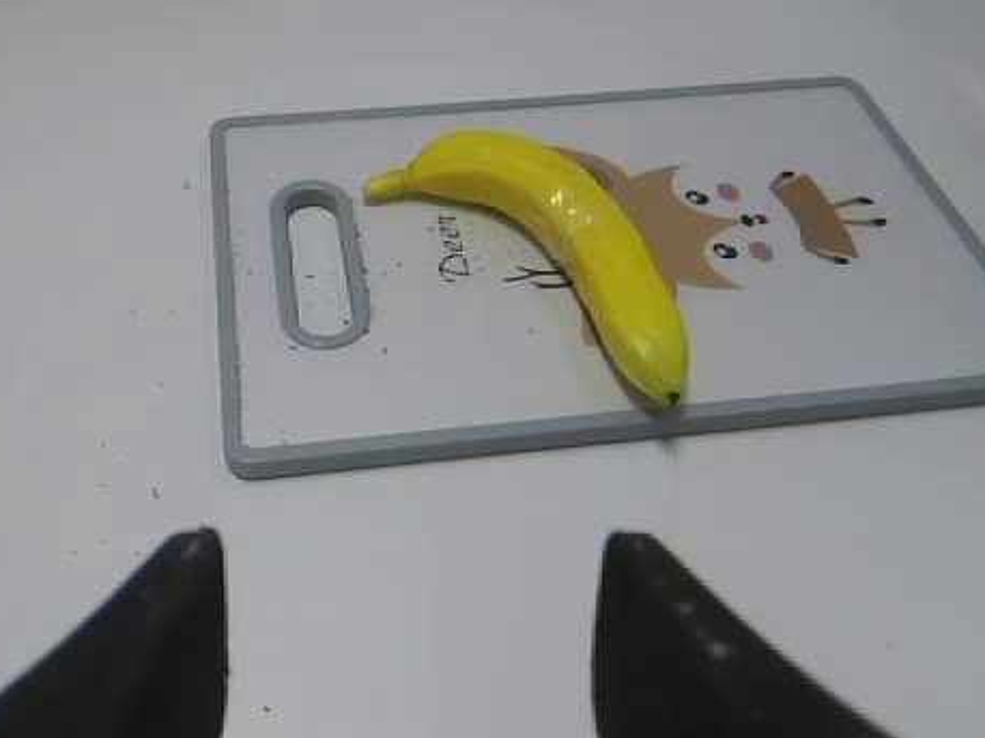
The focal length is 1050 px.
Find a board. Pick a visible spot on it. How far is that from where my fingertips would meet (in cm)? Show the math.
Where the fingertips would meet: pixel (413, 615), depth: about 12.0 cm
Board: pixel (902, 308), depth: about 48.4 cm
Forward = object depth - fingertip depth = 48.4 - 12.0 = 36.4 cm
Right of the fingertips: about 22.9 cm
Down from the fingertips: about -4.2 cm
Total distance = sqrt(forward^2 + right^2 + down^2) = sqrt(36.4^2 + 22.9^2 + (-4.2)^2) = 43.2 cm
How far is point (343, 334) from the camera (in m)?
0.47
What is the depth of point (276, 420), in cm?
43.5
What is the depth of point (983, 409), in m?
0.45
